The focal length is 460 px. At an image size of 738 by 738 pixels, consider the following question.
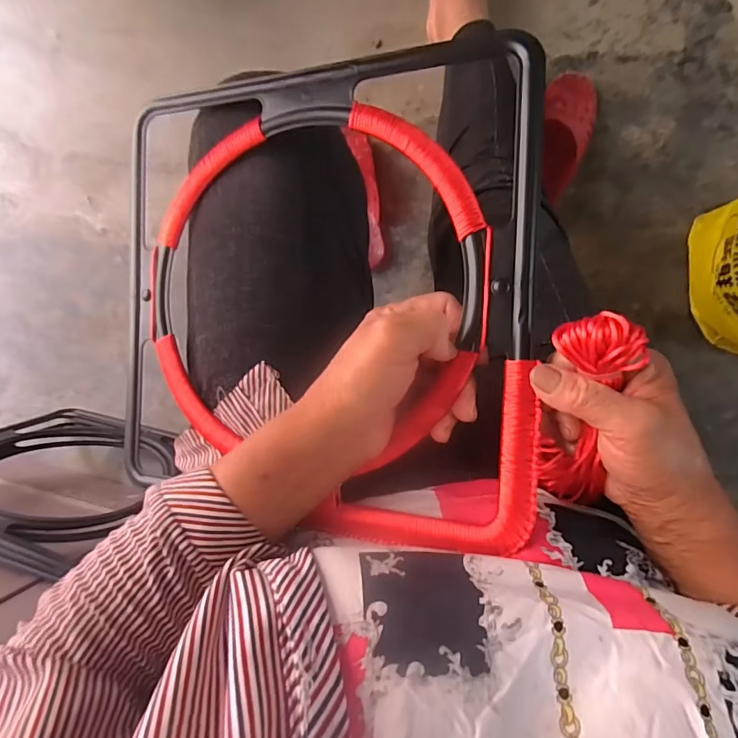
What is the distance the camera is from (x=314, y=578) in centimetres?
23.2

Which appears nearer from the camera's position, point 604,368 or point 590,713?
point 590,713

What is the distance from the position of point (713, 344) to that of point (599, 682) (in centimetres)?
65.4

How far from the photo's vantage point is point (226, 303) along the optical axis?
354 mm

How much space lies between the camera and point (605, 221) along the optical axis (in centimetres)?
72.2

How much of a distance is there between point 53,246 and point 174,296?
63.1 cm

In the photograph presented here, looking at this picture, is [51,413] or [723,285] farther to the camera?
[51,413]

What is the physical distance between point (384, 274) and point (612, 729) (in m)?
0.65

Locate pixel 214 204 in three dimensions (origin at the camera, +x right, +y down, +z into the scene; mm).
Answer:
(-120, -128, 360)

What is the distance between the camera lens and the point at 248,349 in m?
0.35

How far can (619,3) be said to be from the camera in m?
0.72

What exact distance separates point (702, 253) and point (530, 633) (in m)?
0.68

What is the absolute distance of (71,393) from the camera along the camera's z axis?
83.9 cm

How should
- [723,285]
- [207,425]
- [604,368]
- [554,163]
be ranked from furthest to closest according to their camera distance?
[554,163], [723,285], [207,425], [604,368]

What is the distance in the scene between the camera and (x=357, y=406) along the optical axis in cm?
26.6

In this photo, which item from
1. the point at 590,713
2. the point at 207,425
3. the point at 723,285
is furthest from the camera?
the point at 723,285

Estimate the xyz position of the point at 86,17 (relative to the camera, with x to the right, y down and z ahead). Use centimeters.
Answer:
(-51.1, -63.8, 84.1)

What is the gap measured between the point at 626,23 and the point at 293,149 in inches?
26.77

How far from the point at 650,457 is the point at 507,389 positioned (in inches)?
3.31

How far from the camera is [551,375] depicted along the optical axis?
0.888 feet

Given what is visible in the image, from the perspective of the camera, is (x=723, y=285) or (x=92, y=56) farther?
(x=92, y=56)

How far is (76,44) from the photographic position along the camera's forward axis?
841mm

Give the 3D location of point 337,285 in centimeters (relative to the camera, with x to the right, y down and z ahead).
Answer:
(-2.7, -7.1, 39.4)
